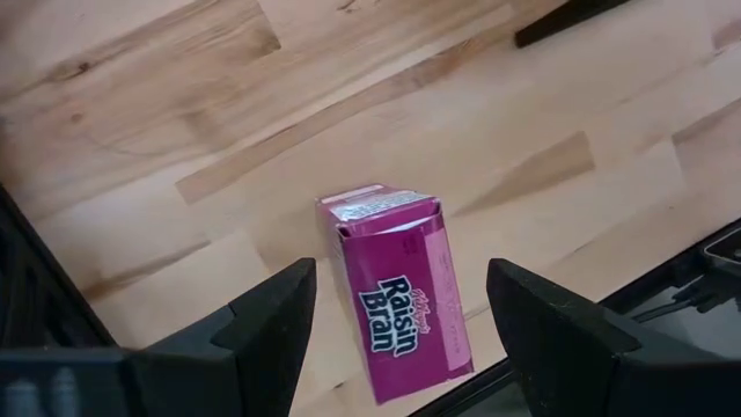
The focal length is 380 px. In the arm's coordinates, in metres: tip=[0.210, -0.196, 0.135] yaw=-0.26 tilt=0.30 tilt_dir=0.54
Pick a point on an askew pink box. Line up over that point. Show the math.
Askew pink box: pixel (384, 226)
Where the gripper would land: (381, 250)
Offset right in the picture ≈ 0.001 m
Offset up in the picture ≈ 0.009 m
Picture right, in the arm's axes = (cos(yaw), sin(yaw)) = (cos(-0.26), sin(-0.26)) = (0.966, -0.257)
Picture up, in the arm's axes = (-sin(yaw), cos(yaw)) = (0.257, 0.966)
Move = offset right × picture right + offset up × picture up = 0.001 × (0.966, -0.257) + 0.009 × (0.257, 0.966) = (0.003, 0.008) m
Target = tip + move = (0.210, -0.196) + (0.003, 0.008) = (0.213, -0.188) m
Distance to move = √(0.003² + 0.008²) = 0.009 m
Lined up to begin with (within 0.02 m)? 0.009 < 0.02, so yes
